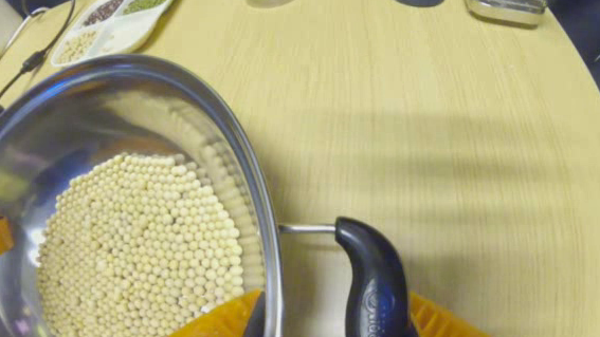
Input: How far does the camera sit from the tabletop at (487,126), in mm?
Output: 203 millimeters.
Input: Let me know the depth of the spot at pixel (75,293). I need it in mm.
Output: 185 millimeters.
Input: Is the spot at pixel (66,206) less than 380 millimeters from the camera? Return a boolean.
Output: True
